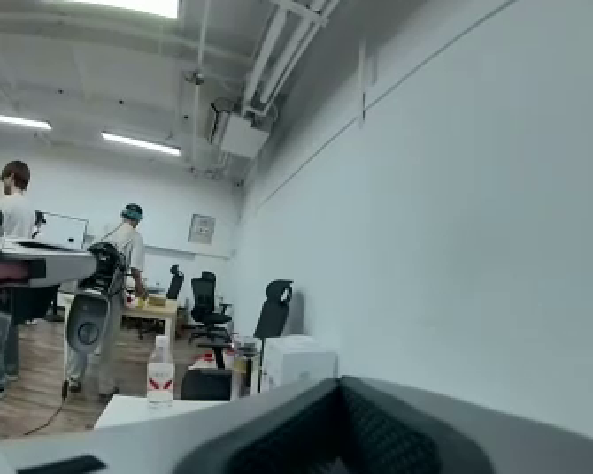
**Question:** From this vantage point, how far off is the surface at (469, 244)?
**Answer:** 665 mm.

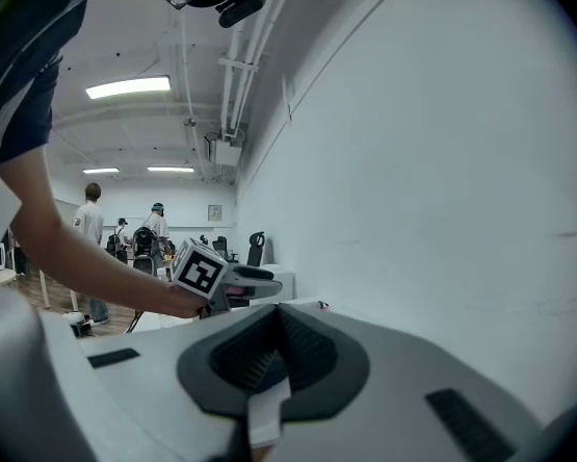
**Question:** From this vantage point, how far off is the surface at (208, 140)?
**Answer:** 2487 mm.

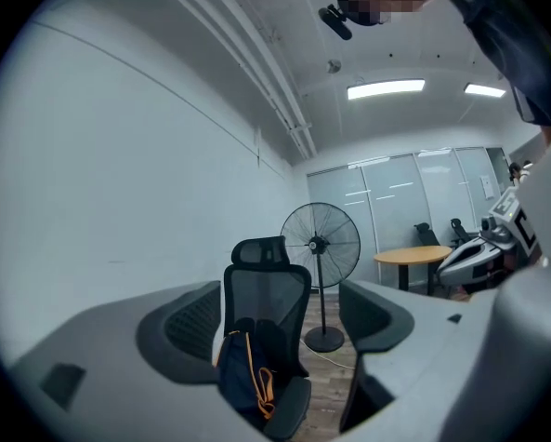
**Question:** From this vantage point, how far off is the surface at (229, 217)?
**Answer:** 1088 mm.

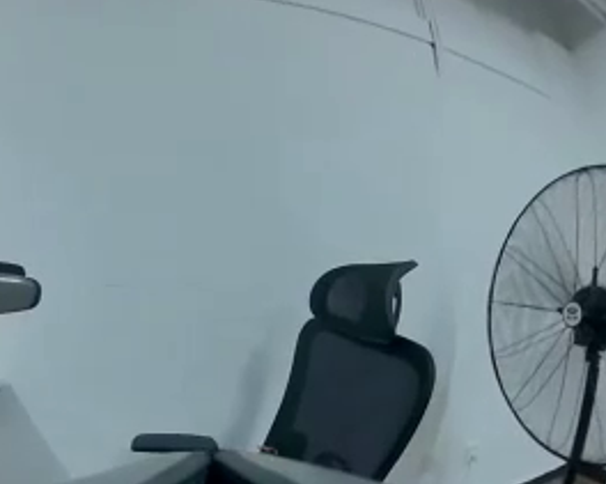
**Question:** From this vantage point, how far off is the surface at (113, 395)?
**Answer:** 867 mm.

